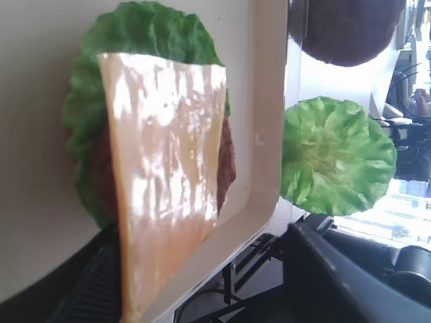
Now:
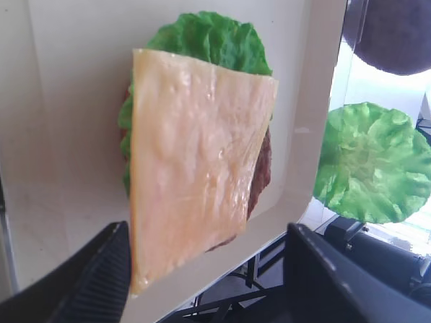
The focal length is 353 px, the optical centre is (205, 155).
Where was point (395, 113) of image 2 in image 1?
[348, 103]
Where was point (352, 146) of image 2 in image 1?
[312, 141]
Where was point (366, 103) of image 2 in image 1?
[319, 97]
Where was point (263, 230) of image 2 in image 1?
[234, 234]
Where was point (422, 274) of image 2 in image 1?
[394, 263]
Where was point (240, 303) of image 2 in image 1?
[220, 318]
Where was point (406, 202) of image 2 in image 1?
[370, 190]
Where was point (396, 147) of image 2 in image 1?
[354, 136]
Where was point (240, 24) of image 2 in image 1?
[185, 15]
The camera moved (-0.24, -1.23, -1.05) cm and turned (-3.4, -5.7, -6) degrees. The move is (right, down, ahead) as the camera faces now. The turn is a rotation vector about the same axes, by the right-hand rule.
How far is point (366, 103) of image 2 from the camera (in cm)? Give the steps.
Same point in image 1: (319, 97)
Lens distortion: small
Corrected for the turn = (319, 97) rotated by (3.4, 5.7, 6) degrees = (368, 87)
Shift in y = 87 - 103 = -16 px
Pixels from centre = 87 - 155 = -68 px
Depth = (focal length * move down - pixels from centre * move ahead) / shift = (353 * (-1.23) - (-68) * (-1.05)) / (-16) = (-434.19 - 71.4) / (-16) = -505.59 / (-16) = 31.6 cm
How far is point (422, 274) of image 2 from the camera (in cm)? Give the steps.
Same point in image 1: (394, 263)
Lens distortion: small
Corrected for the turn = (394, 263) rotated by (3.4, 5.7, 6) degrees = (426, 268)
Shift in y = 268 - 274 = -6 px, too small to triangulate
Depth ≈ 45.0 cm
